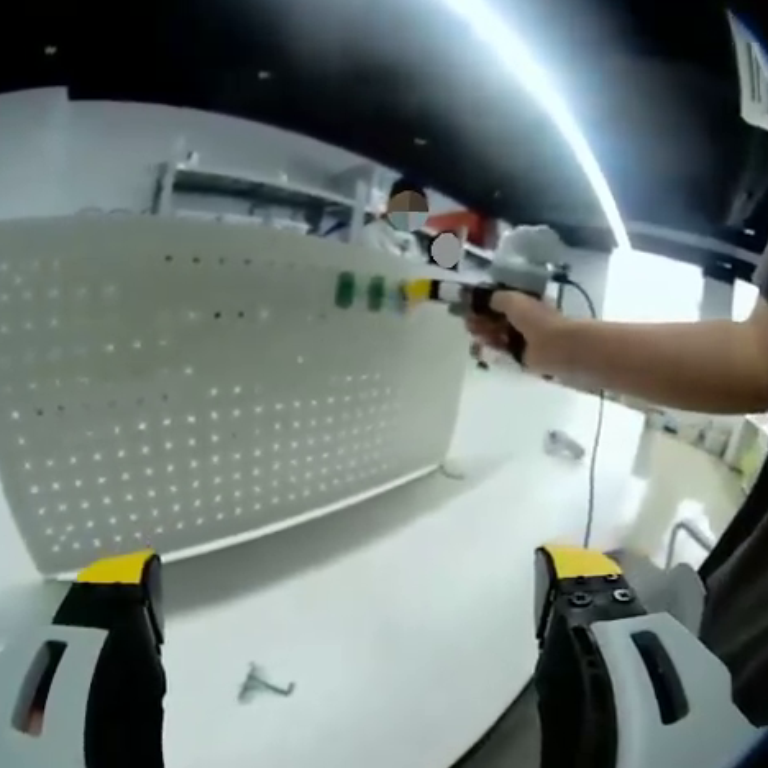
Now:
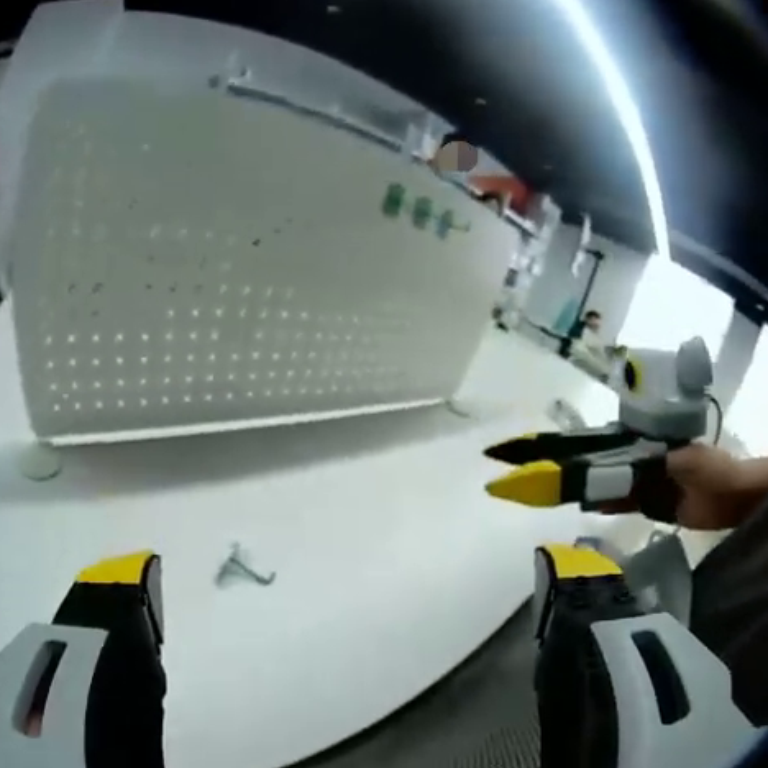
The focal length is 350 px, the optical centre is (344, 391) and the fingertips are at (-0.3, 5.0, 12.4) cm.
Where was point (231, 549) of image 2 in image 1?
[249, 667]
